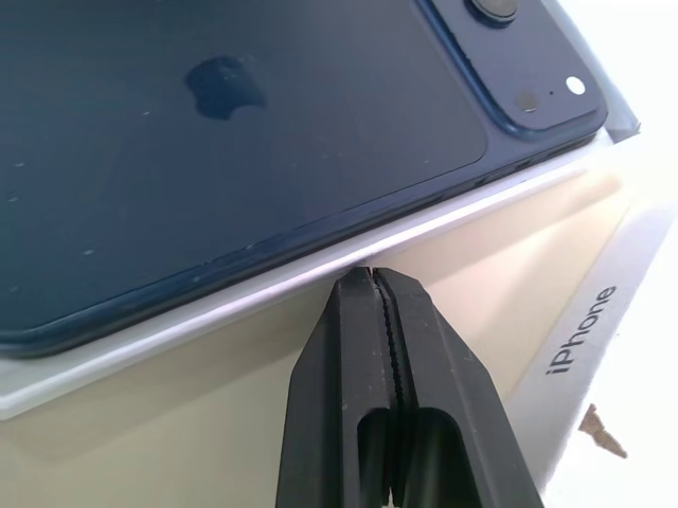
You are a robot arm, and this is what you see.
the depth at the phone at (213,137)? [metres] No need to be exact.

approximately 0.09 metres

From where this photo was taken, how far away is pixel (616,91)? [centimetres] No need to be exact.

approximately 13 centimetres

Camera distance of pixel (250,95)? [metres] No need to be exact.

approximately 0.09 metres

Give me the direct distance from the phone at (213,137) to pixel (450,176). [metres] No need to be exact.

approximately 0.05 metres

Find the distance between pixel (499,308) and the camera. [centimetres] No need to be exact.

approximately 12 centimetres

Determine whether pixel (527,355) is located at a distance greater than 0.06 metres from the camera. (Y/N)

Y

